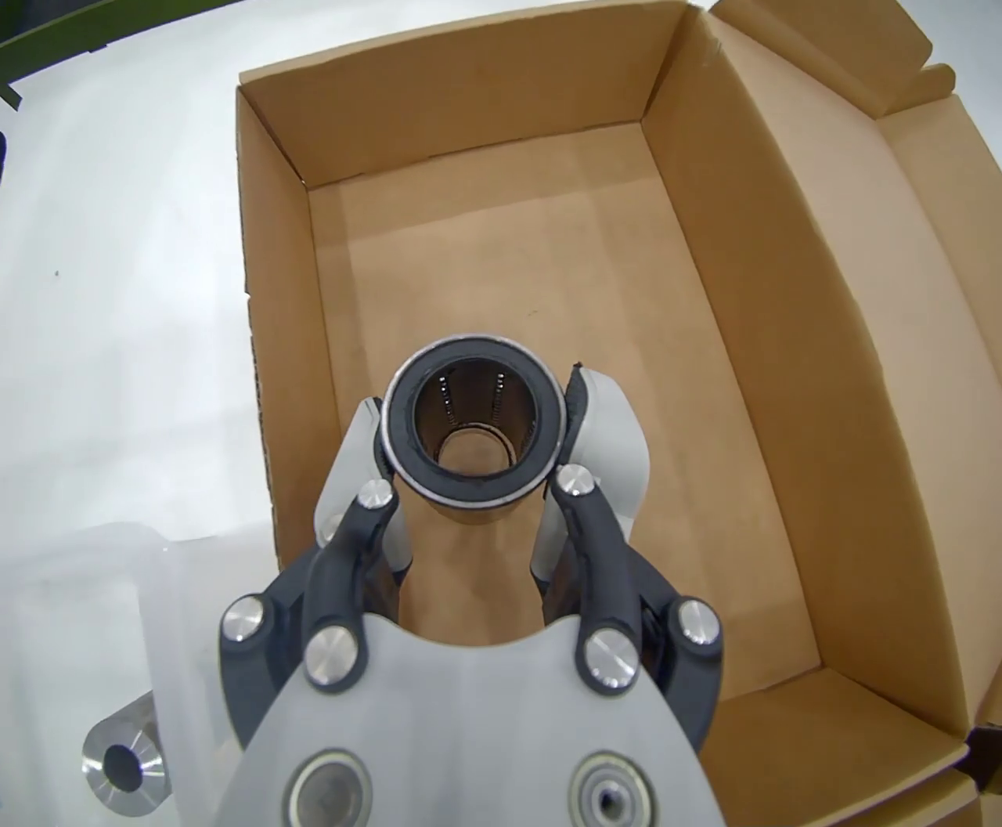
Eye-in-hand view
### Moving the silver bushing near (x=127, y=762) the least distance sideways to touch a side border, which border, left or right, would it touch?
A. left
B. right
A.

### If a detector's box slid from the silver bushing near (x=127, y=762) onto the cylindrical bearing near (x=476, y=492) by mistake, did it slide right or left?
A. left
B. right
B.

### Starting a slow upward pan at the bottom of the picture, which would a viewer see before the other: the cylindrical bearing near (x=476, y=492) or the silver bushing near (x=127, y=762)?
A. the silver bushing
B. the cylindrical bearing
A.

